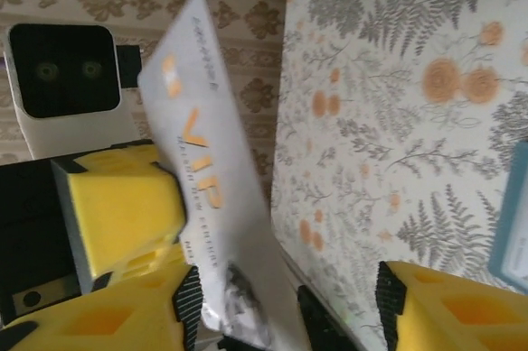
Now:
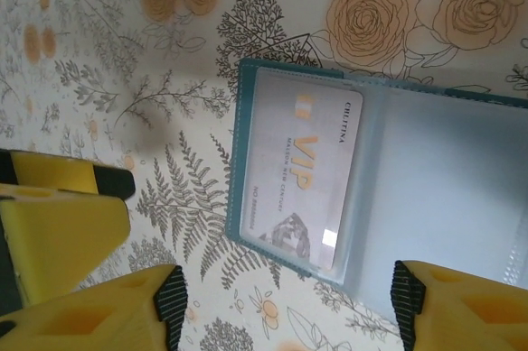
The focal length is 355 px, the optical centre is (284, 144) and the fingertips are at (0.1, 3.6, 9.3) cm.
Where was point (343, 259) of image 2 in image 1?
out of view
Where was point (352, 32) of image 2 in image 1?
out of view
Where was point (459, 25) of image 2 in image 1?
out of view
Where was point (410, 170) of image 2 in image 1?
out of view
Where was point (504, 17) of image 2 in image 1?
out of view
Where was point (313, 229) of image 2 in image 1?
out of view
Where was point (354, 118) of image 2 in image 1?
out of view
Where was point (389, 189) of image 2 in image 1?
out of view
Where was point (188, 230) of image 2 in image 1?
[445, 260]
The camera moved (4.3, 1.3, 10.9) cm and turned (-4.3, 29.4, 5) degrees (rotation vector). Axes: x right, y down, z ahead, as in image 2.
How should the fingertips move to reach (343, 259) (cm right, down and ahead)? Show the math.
In image 1: out of view, so can't triangulate
Depth by eye ~ 16.0 cm
Right of the camera = (x - centre x) * depth / focal length = (343 - 284) * 16.0 / 355 = 2.7 cm
Down from the camera = (y - centre y) * depth / focal length = (259 - 144) * 16.0 / 355 = 5.2 cm
Offset = (right, down, depth) - fingertips = (2.7, 5.2, 16.0) - (0.1, 3.6, 9.3) = (2.6, 1.6, 6.7) cm
Between the fingers? no
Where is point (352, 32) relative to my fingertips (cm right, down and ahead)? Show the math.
In image 1: out of view, so can't triangulate
Depth by eye ~ 15.3 cm
Right of the camera = (x - centre x) * depth / focal length = (352 - 284) * 15.3 / 355 = 2.9 cm
Down from the camera = (y - centre y) * depth / focal length = (32 - 144) * 15.3 / 355 = -4.8 cm
Offset = (right, down, depth) - fingertips = (2.9, -4.8, 15.3) - (0.1, 3.6, 9.3) = (2.8, -8.4, 6.0) cm
Between the fingers? no
